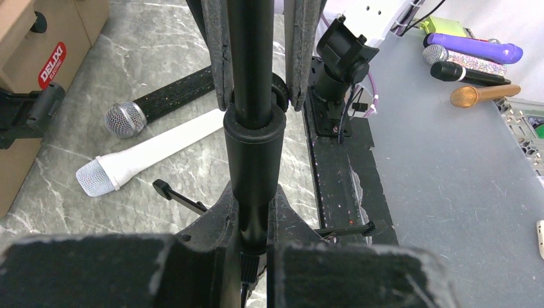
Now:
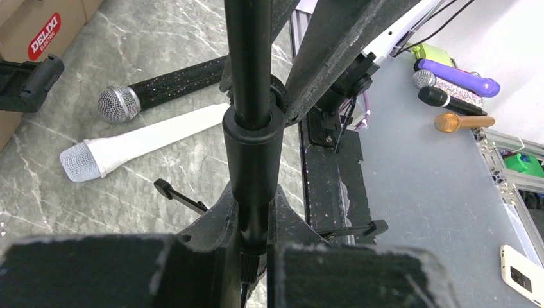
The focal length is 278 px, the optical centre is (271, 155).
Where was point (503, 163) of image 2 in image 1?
[534, 133]
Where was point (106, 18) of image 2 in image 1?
[109, 40]
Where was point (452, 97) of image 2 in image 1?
[468, 69]
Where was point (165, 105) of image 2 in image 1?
[171, 115]
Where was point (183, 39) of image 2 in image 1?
[182, 49]
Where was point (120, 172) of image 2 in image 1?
[134, 183]
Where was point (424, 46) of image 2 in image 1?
[433, 20]
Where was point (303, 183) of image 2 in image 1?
[312, 176]
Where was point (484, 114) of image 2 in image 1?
[507, 83]
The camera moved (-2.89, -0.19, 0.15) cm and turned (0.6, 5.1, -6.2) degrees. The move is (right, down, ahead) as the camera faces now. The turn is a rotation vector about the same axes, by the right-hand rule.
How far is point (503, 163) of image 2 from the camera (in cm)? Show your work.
In image 1: (534, 133)
Lens distortion: small
With the camera's turn undone = (534, 133) rotated by (-0.6, -5.1, 6.2) degrees = (491, 163)
Parallax in x = 491 - 503 = -12 px
Pixels from centre = 491 - 271 = 220 px
Depth = (focal length · move right - pixels from centre · move ahead) / parallax = (278 · (-2.89) - 220 · 0.15) / (-12) = (-803.42 - 33) / (-12) = -836.42 / (-12) = 69.7 cm
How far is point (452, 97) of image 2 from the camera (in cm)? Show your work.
In image 1: (468, 69)
Lens distortion: small
With the camera's turn undone = (468, 69) rotated by (-0.6, -5.1, 6.2) degrees = (440, 96)
Parallax in x = 440 - 452 = -12 px
Pixels from centre = 440 - 271 = 169 px
Depth = (focal length · move right - pixels from centre · move ahead) / parallax = (278 · (-2.89) - 169 · 0.15) / (-12) = (-803.42 - 25.35) / (-12) = -828.77 / (-12) = 69.1 cm
